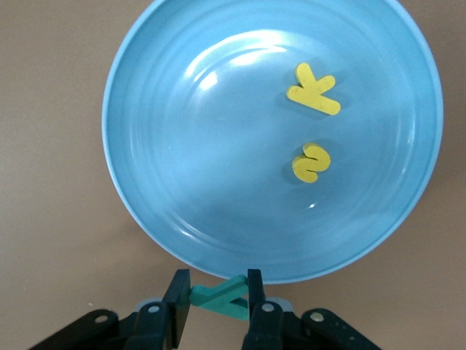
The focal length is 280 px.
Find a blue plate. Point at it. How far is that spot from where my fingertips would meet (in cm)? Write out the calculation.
Where the fingertips would meet: at (217, 285), depth ≈ 16.4 cm
Blue plate: at (182, 146), depth ≈ 18.8 cm
Forward = object depth - fingertip depth = 18.8 - 16.4 = 2.4 cm
Right of the fingertips ≈ -2.5 cm
Down from the fingertips ≈ -8.4 cm
Straight-line distance = √(forward² + right² + down²) = √(2.4² + (-2.5)² + (-8.4)²) = 9.1 cm
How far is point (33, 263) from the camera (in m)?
0.243
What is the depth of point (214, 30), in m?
0.159
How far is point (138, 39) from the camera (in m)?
0.151
